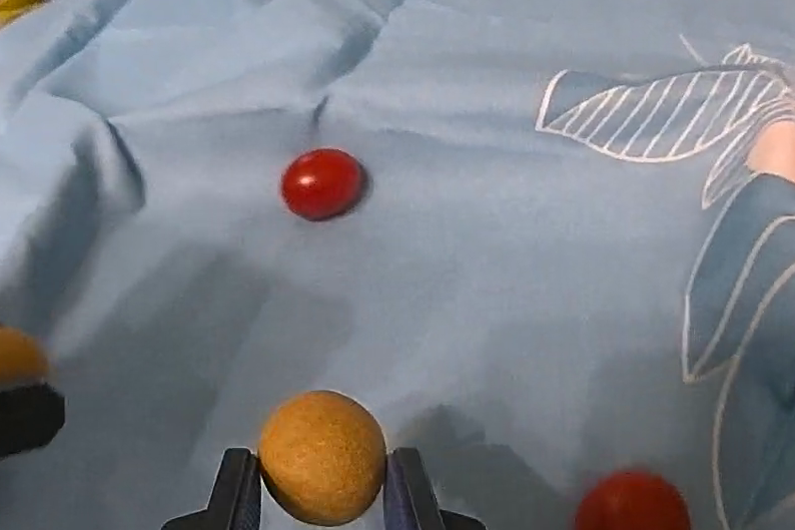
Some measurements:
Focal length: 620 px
(1) In this wrist-camera shot, is the yellow-green fruit at (322, 450) to the right or the left of the blue flowered cloth at (717, 169)?
Solution: left
(2) Depth relative to the camera, the red tomato at (634, 527) vs the blue flowered cloth at (717, 169): closer or farther?
Solution: closer
(3) On the image's horizontal axis, does the yellow-green fruit at (322, 450) fall left or right of the red tomato at (634, 527)?
Solution: left
(4) Is the yellow-green fruit at (322, 450) less than 1.2 centimetres wide? Write 1 for yes and 0 for no.
Solution: 0
(5) Is the red tomato at (634, 527) down or up from the blue flowered cloth at (717, 169) as it appears in the image?
Solution: down
(6) quick one: in the image, would the yellow-green fruit at (322, 450) go down or up to get to the blue flowered cloth at (717, 169)?
Solution: up
(7) Compared with the yellow-green fruit at (322, 450), is the blue flowered cloth at (717, 169) farther from the camera or closer to it?
Solution: farther
